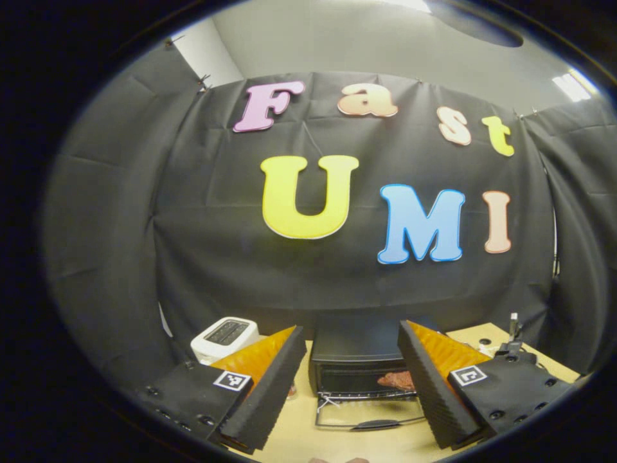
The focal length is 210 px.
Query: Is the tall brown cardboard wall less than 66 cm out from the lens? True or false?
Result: not found
Query: Locate the black electric oven and estimate the distance from the camera (centimetres).
Result: (355, 361), 33.8 cm
